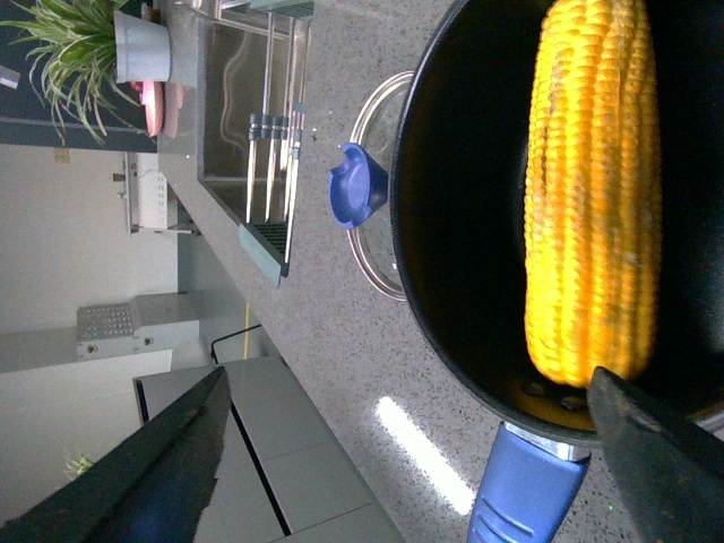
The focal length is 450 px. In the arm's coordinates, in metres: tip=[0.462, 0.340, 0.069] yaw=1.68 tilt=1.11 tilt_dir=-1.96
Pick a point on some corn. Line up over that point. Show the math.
Corn: pixel (594, 170)
Going straight down, the gripper lands at: (709, 326)
Gap right in the image: about -0.023 m
Gap up in the image: about 0.059 m
Image right, in the arm's axes = (cos(yaw), sin(yaw)) = (cos(1.68), sin(1.68)) = (-0.109, 0.994)
Image up, in the arm's axes = (-sin(yaw), cos(yaw)) = (-0.994, -0.109)
Move = gap right * image right + gap up * image up = -0.023 * (-0.109, 0.994) + 0.059 * (-0.994, -0.109) = (-0.056, -0.029) m
New position = tip + move = (0.462, 0.340) + (-0.056, -0.029) = (0.406, 0.311) m
Length of the move = sqrt((-0.056)^2 + (-0.029)^2) = 0.063 m
Lined up already (within 0.02 m)? 0.063 >= 0.02, so no
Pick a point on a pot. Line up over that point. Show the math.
Pot: pixel (458, 164)
Going straight down, the gripper lands at: (709, 326)
Gap right in the image: about -0.096 m
Gap up in the image: about 0.070 m
Image right, in the arm's axes = (cos(yaw), sin(yaw)) = (cos(1.68), sin(1.68)) = (-0.109, 0.994)
Image up, in the arm's axes = (-sin(yaw), cos(yaw)) = (-0.994, -0.109)
Move = gap right * image right + gap up * image up = -0.096 * (-0.109, 0.994) + 0.070 * (-0.994, -0.109) = (-0.059, -0.103) m
New position = tip + move = (0.462, 0.340) + (-0.059, -0.103) = (0.403, 0.237) m
Length of the move = sqrt((-0.059)^2 + (-0.103)^2) = 0.119 m
Lined up already (within 0.02 m)? 0.119 >= 0.02, so no
